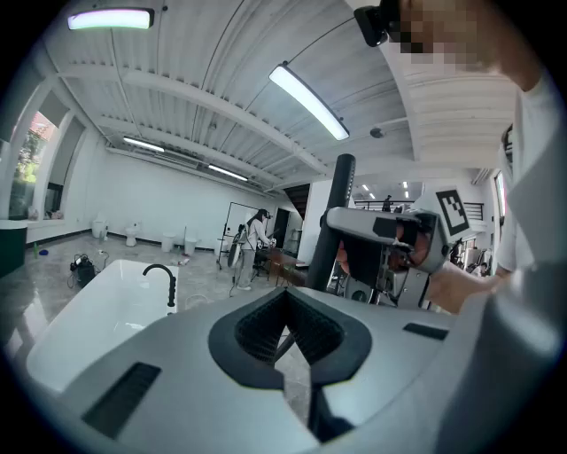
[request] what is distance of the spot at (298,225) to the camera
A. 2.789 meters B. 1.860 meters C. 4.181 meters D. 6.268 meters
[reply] D
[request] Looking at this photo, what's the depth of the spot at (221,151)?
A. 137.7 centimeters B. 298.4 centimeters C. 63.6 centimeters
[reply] B
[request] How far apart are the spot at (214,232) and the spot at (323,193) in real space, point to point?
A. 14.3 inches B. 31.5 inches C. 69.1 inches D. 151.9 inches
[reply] D
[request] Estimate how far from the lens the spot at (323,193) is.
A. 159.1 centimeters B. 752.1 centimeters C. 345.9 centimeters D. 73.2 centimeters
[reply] C
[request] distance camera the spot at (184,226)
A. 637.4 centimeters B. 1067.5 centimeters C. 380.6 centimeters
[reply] C
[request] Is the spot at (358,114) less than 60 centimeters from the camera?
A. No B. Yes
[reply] A
